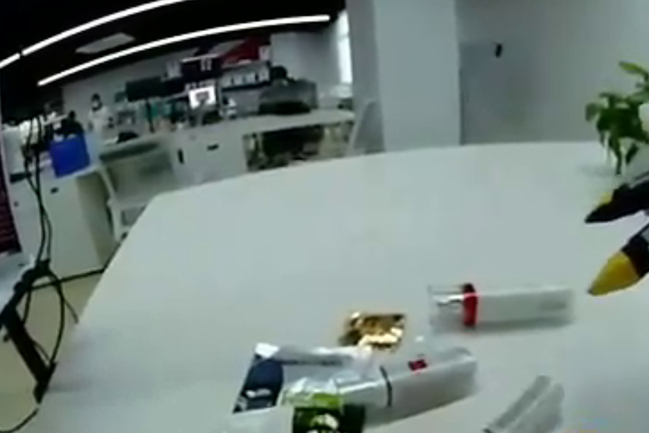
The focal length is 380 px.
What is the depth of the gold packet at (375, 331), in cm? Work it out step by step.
Physical size ≈ 6.4 cm
Opposite edges: (344, 331), (403, 331)
Size in the image = 403 - 344 = 59 px
Distance = focal length * physical size / size in the image = 380 * 6.4 / 59 = 41.2 cm
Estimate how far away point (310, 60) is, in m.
5.369
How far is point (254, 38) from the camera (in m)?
4.975
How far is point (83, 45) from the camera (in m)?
3.929
